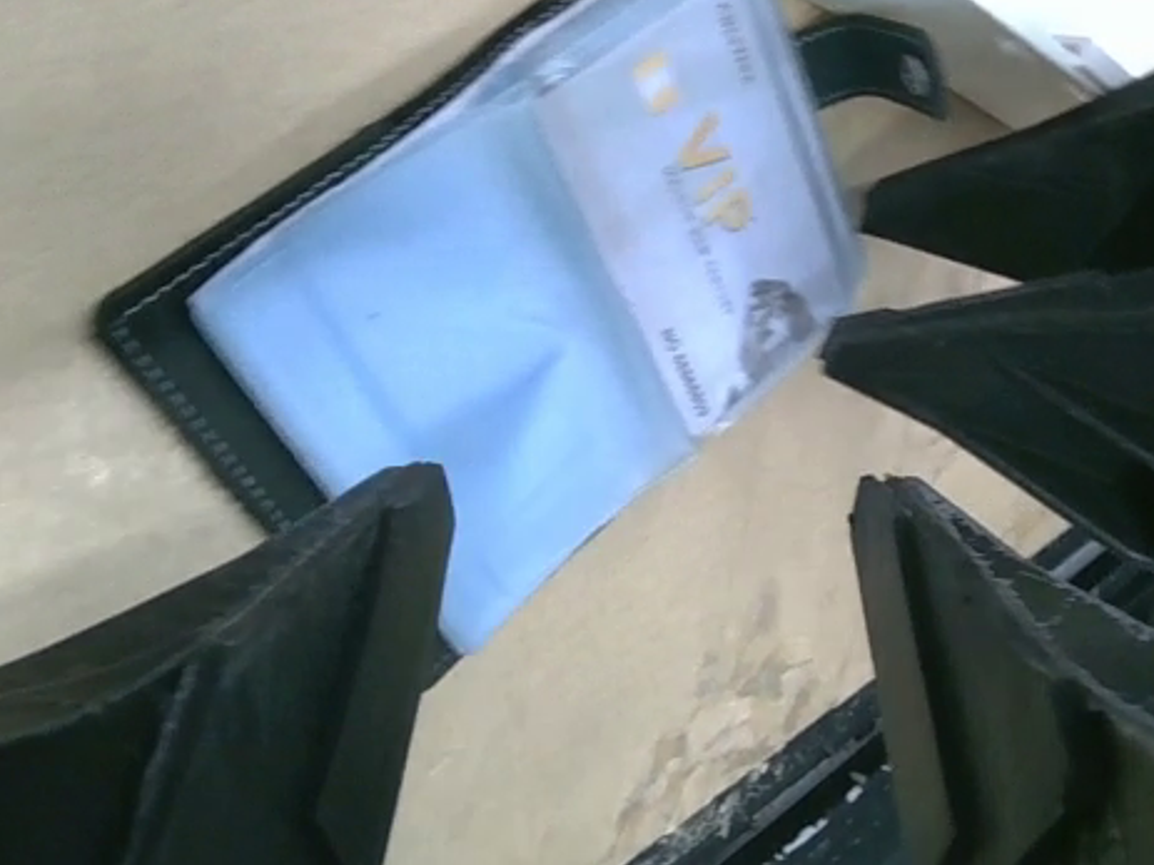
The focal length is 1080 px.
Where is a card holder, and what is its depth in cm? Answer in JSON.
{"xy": [497, 138], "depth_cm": 19.4}
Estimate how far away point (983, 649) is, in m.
0.091
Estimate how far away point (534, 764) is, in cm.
25.7
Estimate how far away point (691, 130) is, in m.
0.219
